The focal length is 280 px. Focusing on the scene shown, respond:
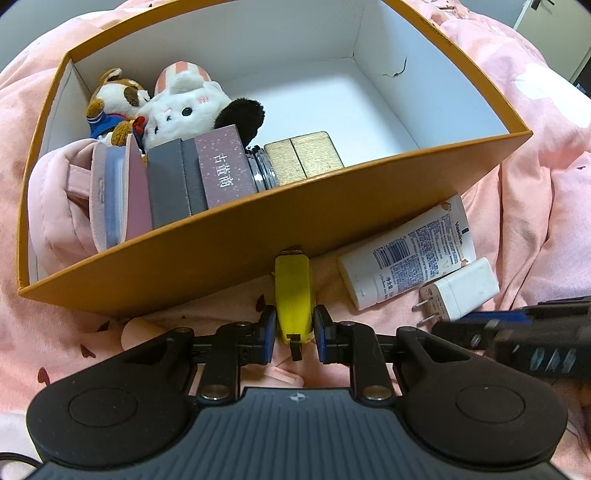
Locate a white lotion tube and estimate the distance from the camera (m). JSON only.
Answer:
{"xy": [406, 258], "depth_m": 0.187}

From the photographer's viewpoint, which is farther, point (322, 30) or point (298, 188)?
point (322, 30)

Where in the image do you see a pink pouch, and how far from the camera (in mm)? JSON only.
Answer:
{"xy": [66, 199], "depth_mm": 86}

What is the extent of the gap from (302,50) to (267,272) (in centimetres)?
24.3

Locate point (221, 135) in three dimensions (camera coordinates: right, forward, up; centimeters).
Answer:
(-4.1, 13.2, 5.8)

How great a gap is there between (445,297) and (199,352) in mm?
164

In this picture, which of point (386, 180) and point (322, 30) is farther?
point (322, 30)

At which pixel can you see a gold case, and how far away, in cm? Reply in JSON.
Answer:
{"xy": [303, 157], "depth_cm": 16.7}

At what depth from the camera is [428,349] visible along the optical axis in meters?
0.083

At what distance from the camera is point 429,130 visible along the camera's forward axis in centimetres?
21.8

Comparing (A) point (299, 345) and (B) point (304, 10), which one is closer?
(A) point (299, 345)

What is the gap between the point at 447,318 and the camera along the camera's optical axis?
0.573ft

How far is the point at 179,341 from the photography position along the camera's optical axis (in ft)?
0.283

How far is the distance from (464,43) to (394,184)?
0.403 meters

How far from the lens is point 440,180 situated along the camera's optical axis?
0.465 feet

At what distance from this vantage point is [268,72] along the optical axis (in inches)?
10.24

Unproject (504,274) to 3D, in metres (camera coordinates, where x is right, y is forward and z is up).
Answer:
(0.179, 0.191, -0.024)

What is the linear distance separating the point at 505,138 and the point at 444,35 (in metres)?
0.110

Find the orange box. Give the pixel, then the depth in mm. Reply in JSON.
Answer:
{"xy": [240, 236], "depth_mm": 115}

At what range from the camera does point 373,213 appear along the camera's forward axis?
155mm

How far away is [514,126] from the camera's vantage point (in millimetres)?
129

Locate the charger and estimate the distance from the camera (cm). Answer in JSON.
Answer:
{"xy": [461, 288], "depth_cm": 17.6}
